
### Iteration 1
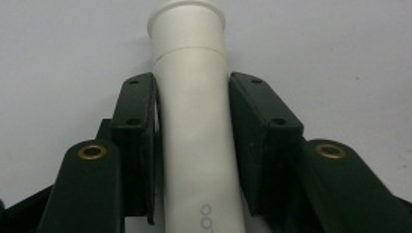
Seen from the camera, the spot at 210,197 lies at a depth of 79 millimeters.
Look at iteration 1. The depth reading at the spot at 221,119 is 89 millimeters.
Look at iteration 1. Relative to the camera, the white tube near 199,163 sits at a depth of 82 millimeters.

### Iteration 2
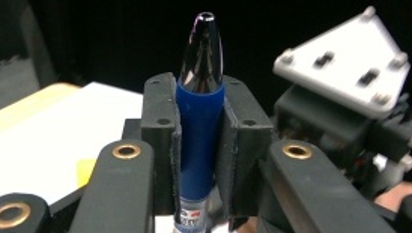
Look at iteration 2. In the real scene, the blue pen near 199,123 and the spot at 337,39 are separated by 113 millimeters, point to point.
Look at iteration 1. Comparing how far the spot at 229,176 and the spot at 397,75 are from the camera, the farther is the spot at 397,75.
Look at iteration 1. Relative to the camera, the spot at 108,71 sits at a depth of 121 millimeters.
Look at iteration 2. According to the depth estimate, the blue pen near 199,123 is 99 millimeters from the camera.
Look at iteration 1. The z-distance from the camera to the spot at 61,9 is 133 millimeters.
